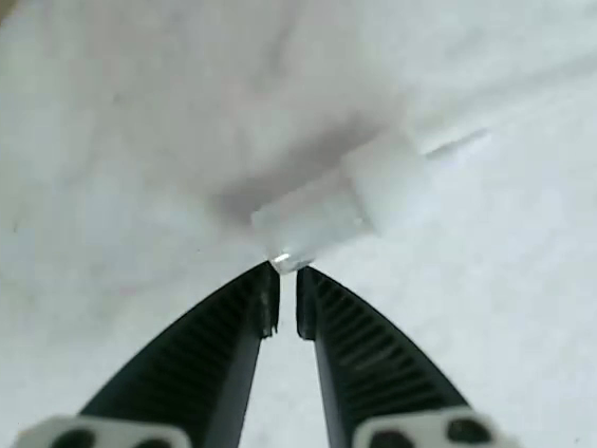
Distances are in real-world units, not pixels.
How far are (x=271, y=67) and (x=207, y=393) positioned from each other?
0.259 ft

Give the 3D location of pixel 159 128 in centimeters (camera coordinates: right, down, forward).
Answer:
(-3.7, -2.5, 12.8)

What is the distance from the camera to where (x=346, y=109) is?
126 millimetres

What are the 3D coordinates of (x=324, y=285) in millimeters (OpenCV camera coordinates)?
(7, 16, 125)

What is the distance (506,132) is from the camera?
13.0 centimetres

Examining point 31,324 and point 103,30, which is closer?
point 103,30

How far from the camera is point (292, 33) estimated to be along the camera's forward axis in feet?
0.390

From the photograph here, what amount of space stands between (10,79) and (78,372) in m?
0.091

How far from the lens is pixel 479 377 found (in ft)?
0.528

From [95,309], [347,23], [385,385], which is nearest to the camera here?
[385,385]

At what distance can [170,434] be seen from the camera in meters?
0.075

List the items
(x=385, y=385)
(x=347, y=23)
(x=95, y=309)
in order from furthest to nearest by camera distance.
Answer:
1. (x=95, y=309)
2. (x=347, y=23)
3. (x=385, y=385)

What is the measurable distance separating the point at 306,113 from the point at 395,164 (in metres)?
0.028

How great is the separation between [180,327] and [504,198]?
0.096 meters

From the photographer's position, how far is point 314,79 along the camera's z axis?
0.123 m

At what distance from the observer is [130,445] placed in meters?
0.073

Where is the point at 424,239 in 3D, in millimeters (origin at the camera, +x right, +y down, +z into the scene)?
(38, 5, 142)

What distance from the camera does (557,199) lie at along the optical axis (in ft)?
0.449

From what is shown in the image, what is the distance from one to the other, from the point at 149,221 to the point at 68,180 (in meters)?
0.024

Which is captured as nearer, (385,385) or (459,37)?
(385,385)

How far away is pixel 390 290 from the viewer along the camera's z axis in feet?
0.485

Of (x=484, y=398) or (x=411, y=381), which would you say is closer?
(x=411, y=381)

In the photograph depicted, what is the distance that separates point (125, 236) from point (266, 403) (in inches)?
2.91
